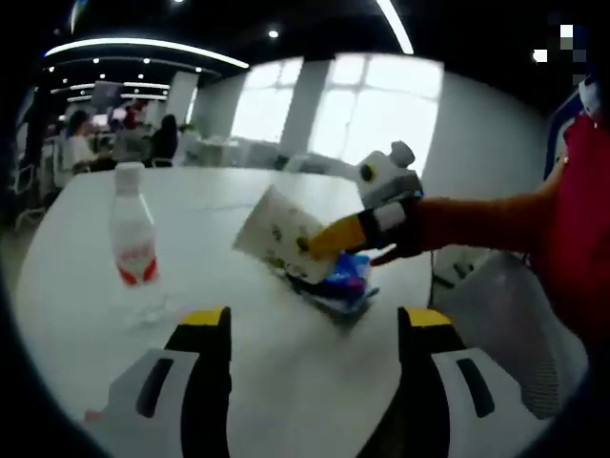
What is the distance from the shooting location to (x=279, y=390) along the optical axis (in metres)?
0.152

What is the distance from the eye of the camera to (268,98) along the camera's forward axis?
10.887 ft

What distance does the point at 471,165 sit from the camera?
5.802 ft

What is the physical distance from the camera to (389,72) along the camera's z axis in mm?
2094

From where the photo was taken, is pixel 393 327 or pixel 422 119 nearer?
pixel 393 327

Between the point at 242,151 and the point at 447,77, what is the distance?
3.135 meters

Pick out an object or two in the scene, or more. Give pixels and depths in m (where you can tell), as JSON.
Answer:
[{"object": "blue plastic packet", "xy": [345, 278], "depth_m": 0.312}, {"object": "clear bottle", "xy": [132, 239]}, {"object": "pale chair", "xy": [504, 324]}, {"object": "white round table", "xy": [238, 382], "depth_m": 0.148}]

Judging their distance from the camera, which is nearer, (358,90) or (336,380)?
(336,380)

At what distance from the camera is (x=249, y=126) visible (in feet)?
12.093

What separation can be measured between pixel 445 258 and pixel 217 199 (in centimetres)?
228.2

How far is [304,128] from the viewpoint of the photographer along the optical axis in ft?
9.729

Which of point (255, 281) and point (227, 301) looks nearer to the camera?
point (227, 301)

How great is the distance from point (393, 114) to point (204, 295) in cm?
279.1

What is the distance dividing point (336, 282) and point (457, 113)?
267.2 cm

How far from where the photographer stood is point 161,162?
1.876 metres

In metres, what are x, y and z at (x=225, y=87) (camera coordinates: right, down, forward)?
(-2.272, -3.544, 3.991)

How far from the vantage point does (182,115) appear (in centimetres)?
401.1

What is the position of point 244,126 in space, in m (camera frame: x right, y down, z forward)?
(-1.452, -2.068, 3.750)
